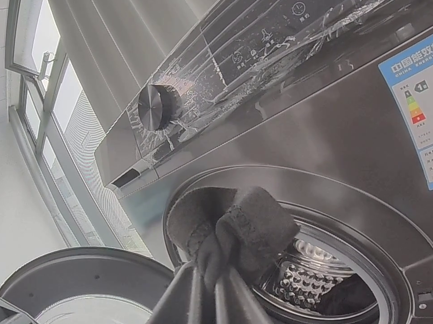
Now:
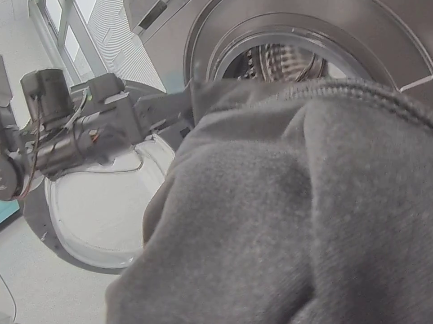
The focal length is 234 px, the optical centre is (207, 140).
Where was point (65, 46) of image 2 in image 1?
[43, 154]
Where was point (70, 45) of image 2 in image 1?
[47, 153]
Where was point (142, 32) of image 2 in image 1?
[116, 189]
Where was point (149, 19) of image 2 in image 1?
[122, 181]
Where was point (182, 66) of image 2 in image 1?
[161, 230]
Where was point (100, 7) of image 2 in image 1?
[76, 119]
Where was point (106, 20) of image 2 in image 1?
[82, 131]
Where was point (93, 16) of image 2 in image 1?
[69, 127]
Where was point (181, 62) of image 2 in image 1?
[160, 227]
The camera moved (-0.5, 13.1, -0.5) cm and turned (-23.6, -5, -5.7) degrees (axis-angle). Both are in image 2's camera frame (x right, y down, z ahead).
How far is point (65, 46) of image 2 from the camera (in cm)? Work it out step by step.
Match in image 1: (43, 154)
Lens distortion: too large to triangulate
Depth by eye ~ 310.8 cm
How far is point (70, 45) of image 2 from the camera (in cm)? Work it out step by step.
Match in image 1: (47, 153)
Lens distortion: too large to triangulate
Depth by eye ~ 296.4 cm
